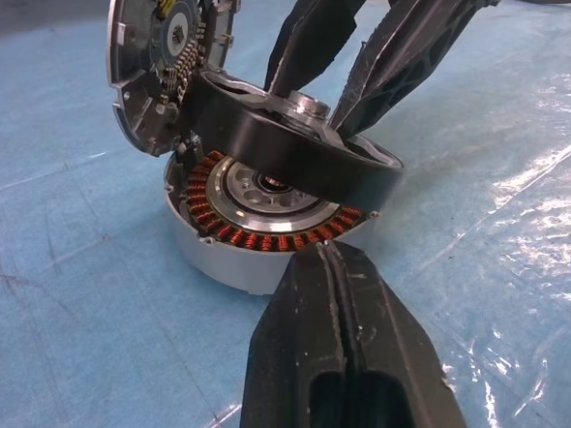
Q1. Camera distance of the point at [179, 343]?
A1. Around 14.2 centimeters

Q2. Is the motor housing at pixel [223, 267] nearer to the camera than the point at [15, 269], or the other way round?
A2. The motor housing at pixel [223, 267]

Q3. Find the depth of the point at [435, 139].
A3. Around 23.6 centimeters

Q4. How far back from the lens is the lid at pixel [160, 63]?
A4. Around 13.9 centimeters

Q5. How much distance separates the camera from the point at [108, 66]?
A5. Around 10.7 centimeters

